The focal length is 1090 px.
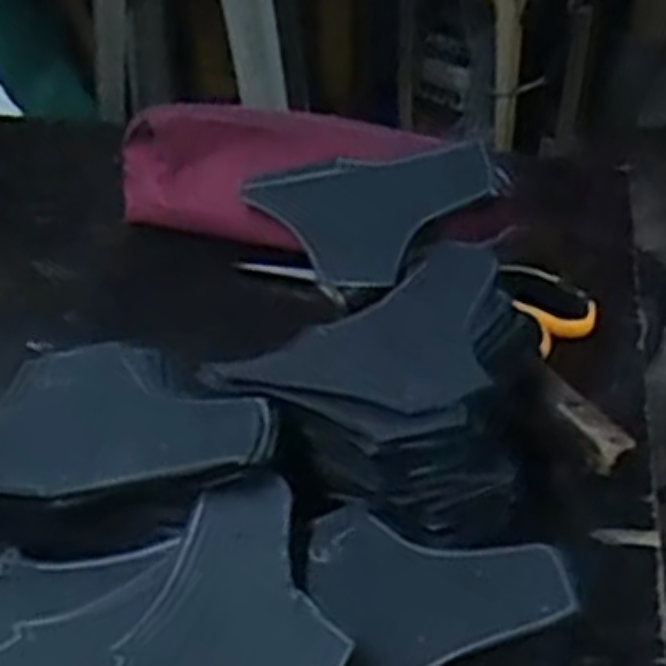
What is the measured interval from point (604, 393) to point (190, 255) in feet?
0.826

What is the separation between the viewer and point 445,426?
448 mm

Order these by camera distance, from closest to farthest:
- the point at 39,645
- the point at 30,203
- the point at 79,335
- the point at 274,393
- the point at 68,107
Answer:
the point at 39,645 < the point at 274,393 < the point at 79,335 < the point at 30,203 < the point at 68,107

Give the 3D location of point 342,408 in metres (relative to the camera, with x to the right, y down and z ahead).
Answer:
(0.004, 0.031, 0.452)

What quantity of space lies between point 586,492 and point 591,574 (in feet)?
0.165

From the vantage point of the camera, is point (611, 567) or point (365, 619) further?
point (611, 567)

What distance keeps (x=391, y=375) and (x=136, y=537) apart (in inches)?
4.98

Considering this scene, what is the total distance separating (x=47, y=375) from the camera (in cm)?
47.6

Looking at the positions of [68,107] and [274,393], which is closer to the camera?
[274,393]

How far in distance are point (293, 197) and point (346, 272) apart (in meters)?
0.052

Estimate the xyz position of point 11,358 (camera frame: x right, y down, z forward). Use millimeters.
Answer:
(-175, 14, 601)

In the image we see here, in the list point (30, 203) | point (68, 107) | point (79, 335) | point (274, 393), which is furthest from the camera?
point (68, 107)

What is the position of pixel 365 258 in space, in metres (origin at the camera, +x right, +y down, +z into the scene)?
(0.018, -0.041, 0.609)

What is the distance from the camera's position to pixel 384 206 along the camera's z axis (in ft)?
1.989

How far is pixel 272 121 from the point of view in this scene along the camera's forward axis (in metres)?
0.637

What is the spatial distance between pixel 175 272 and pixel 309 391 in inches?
8.21

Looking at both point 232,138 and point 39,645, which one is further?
point 232,138

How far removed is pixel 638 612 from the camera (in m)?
0.453

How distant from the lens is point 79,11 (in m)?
2.275

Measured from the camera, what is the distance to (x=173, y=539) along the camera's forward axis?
0.437 metres

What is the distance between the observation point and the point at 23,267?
658mm

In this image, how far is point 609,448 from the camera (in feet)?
1.601

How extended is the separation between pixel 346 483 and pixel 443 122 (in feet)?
5.912
